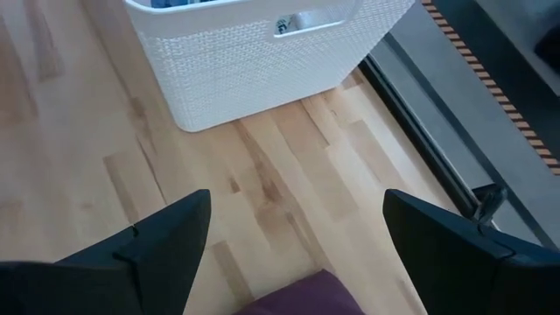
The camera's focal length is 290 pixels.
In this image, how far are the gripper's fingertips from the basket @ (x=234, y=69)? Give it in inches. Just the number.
7.6

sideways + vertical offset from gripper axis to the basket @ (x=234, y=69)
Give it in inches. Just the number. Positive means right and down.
(-2.1, -1.5)

